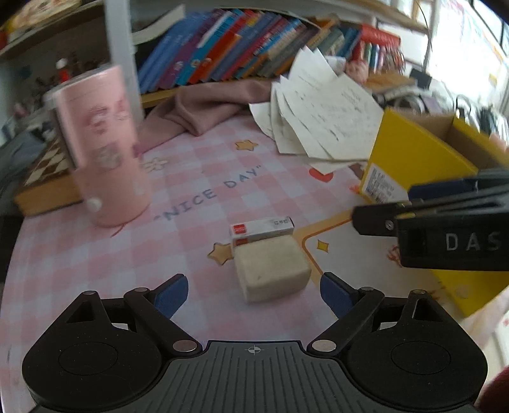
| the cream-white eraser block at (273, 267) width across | 2 in |
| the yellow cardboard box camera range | 7 in |
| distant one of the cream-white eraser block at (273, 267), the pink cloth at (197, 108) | the pink cloth |
